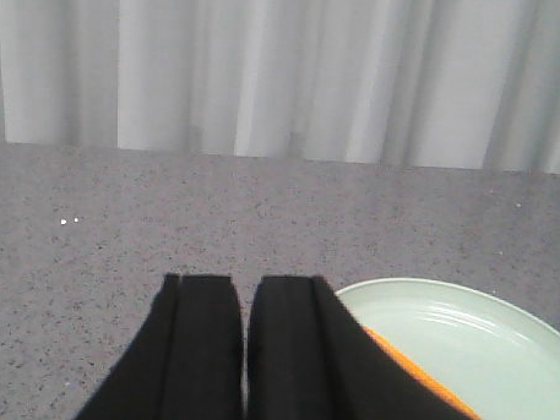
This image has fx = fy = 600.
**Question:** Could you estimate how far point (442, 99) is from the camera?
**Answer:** In this image, the depth of point (442, 99) is roughly 29.4 inches.

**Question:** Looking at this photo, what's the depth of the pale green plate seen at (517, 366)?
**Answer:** The depth of the pale green plate seen at (517, 366) is 17.1 inches.

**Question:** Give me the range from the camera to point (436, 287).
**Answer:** The camera is separated from point (436, 287) by 19.0 inches.

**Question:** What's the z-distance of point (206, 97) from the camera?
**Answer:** From where the picture was taken, point (206, 97) is about 28.7 inches away.

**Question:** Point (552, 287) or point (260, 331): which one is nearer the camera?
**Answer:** From the camera's viewpoint, the closer of point (552, 287) and point (260, 331) is point (260, 331).

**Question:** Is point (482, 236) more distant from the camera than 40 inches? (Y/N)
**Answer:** N

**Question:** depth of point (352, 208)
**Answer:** The scene depth at point (352, 208) is 25.7 inches.

